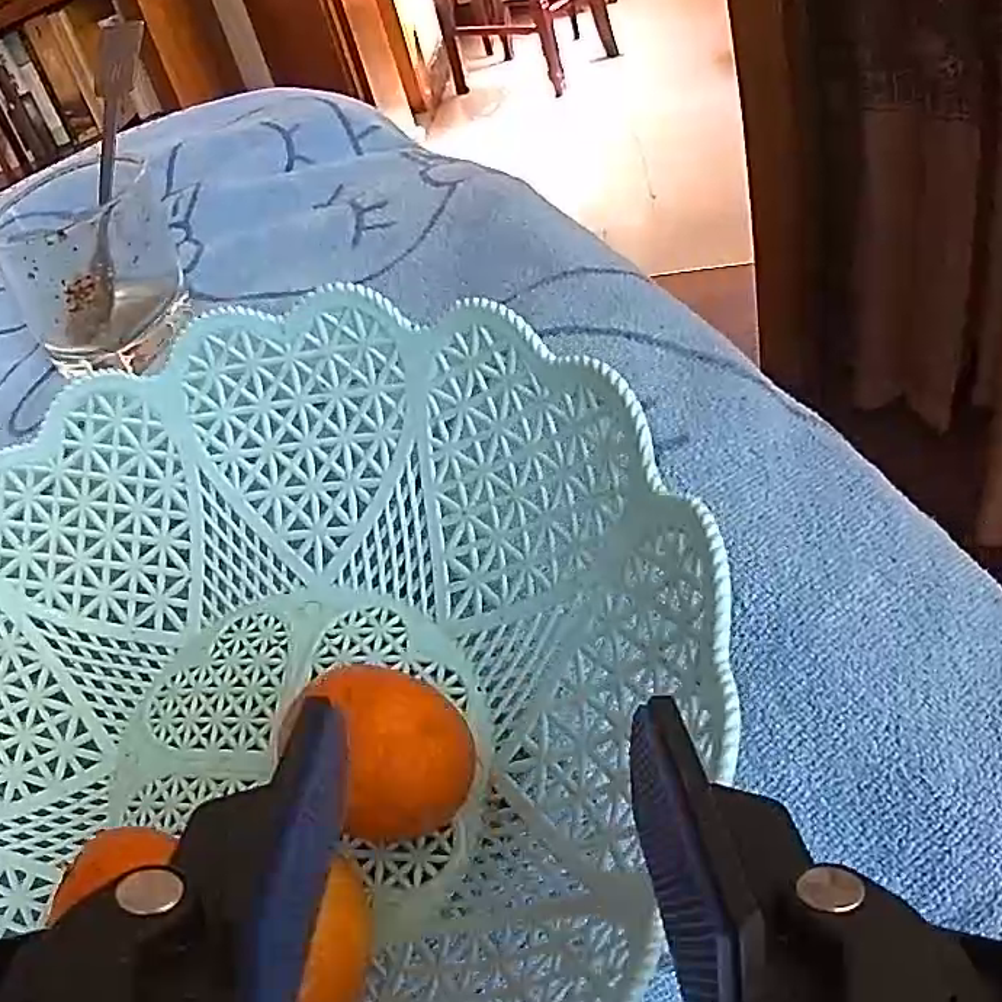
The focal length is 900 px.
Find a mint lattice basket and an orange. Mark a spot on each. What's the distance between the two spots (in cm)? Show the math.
Mint lattice basket: pixel (326, 482), depth ≈ 24.0 cm
Orange: pixel (405, 738), depth ≈ 17.5 cm
Difference in the image plane ≈ 5.9 cm
Depth difference = 24.0 - 17.5 = 6.5 cm
Distance = √(difference in the image plane² + depth difference²) = √(5.9² + 6.5²) = 8.8 cm
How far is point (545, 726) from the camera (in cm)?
18.7
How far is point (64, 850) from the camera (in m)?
0.201
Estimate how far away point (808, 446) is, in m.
0.206
